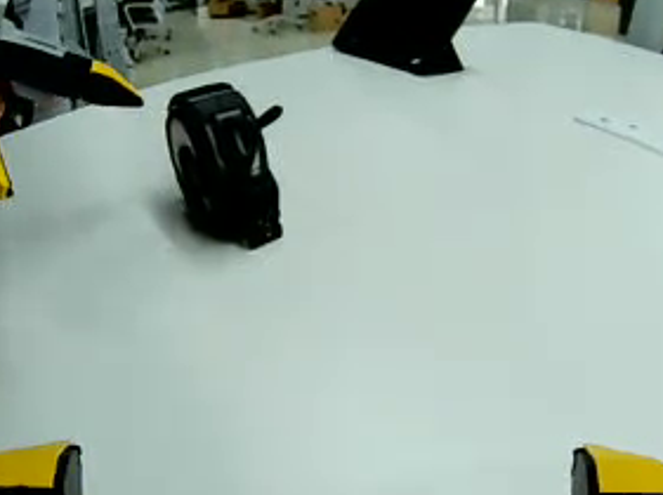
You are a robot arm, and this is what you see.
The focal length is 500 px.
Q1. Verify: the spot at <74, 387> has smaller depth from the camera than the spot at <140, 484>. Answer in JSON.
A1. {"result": false}

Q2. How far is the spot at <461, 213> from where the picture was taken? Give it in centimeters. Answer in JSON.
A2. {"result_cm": 32.3}

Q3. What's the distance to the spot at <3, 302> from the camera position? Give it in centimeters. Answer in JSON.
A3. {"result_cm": 25.2}

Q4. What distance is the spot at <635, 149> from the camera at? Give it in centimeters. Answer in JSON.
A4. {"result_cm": 41.3}

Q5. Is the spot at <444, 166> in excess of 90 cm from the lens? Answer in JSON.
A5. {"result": false}

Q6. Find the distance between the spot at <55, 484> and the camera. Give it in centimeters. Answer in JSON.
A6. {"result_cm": 8.7}

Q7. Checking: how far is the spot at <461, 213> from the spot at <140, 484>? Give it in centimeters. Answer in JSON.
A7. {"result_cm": 24.9}

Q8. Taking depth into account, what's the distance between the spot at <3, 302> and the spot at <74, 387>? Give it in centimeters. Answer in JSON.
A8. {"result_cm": 9.5}

